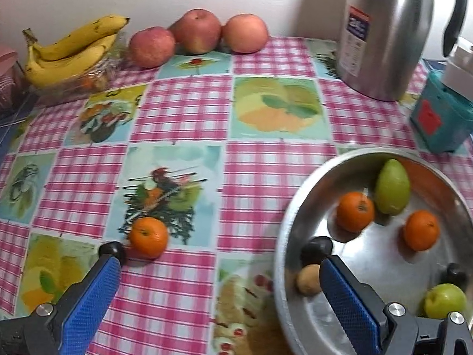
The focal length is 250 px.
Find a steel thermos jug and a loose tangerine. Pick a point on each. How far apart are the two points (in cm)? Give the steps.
Steel thermos jug: pixel (386, 18), depth ≈ 19.2 cm
Loose tangerine: pixel (148, 237), depth ≈ 20.7 cm
Difference in the image plane ≈ 35.4 cm
Depth difference = 20.7 − 19.2 = 1.5 cm
Distance = √(difference in the image plane² + depth difference²) = √(35.4² + 1.5²) = 35.4 cm
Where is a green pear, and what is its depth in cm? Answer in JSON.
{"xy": [392, 185], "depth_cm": 19.0}
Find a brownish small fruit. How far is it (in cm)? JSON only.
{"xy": [308, 279], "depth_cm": 17.8}
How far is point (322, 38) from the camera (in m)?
0.374
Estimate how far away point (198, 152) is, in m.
0.277
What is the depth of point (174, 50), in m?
0.366
